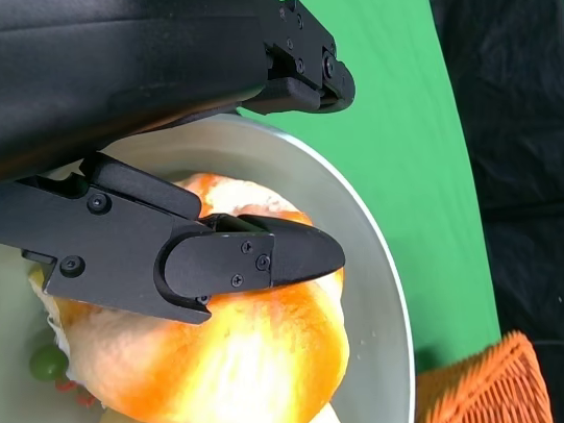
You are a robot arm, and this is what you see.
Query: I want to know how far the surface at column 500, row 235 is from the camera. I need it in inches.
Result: The camera is separated from the surface at column 500, row 235 by 30.3 in.
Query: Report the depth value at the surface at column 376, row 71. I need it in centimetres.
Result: Relative to the camera, the surface at column 376, row 71 sits at a depth of 40.2 cm.
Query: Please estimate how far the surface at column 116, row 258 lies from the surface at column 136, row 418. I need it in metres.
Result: As the crow flies, the surface at column 116, row 258 to the surface at column 136, row 418 is 0.053 m.
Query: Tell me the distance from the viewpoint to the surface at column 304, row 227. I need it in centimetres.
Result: From the viewpoint of this photo, the surface at column 304, row 227 is 12.6 cm away.
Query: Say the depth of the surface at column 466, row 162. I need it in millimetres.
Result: Relative to the camera, the surface at column 466, row 162 sits at a depth of 497 mm.
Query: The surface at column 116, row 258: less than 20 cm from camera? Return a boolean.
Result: True
